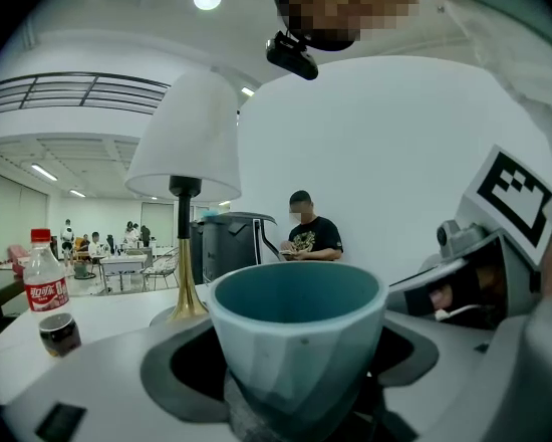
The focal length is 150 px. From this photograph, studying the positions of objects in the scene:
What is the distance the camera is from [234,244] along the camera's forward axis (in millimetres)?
1196

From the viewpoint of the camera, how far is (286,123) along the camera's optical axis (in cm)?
160.3

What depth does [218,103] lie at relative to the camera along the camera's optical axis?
0.553 feet

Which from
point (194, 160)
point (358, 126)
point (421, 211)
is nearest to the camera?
point (194, 160)

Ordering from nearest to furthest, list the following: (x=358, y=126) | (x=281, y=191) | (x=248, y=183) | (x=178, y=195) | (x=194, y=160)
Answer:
1. (x=194, y=160)
2. (x=178, y=195)
3. (x=358, y=126)
4. (x=281, y=191)
5. (x=248, y=183)

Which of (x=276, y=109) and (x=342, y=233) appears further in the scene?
(x=276, y=109)

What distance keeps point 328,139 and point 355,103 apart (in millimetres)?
396

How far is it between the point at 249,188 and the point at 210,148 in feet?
6.490

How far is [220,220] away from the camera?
1.147m

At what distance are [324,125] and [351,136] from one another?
1.017 feet

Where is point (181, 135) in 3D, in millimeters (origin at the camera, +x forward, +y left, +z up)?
(135, 96, 87)

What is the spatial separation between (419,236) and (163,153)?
1.199m

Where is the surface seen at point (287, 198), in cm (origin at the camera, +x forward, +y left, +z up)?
(156.7, -11.7, 23.5)

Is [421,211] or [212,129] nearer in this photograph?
[212,129]

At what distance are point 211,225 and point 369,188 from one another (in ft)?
4.035

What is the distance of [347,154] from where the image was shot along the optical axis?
111.4 centimetres

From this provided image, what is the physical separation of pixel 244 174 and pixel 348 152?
149.9 centimetres

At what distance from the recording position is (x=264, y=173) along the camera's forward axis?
72.90 inches

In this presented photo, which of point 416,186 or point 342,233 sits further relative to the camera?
point 342,233

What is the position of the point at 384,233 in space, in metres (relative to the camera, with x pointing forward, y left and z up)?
(0.901, -0.757, -0.075)

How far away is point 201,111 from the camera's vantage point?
149mm

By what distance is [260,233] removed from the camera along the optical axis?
4.316 ft

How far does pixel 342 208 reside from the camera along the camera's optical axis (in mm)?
1141
